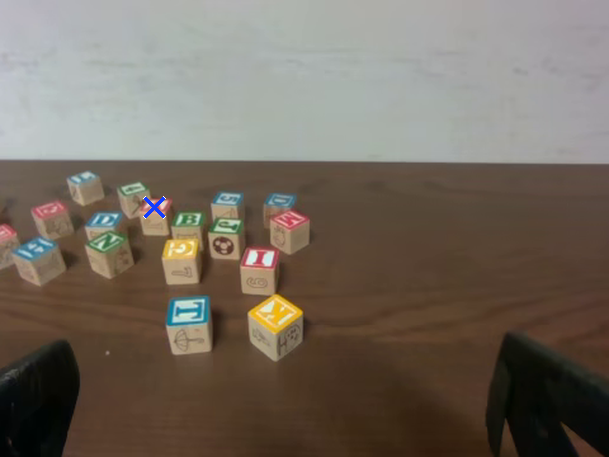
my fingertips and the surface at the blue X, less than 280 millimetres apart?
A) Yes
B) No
B)
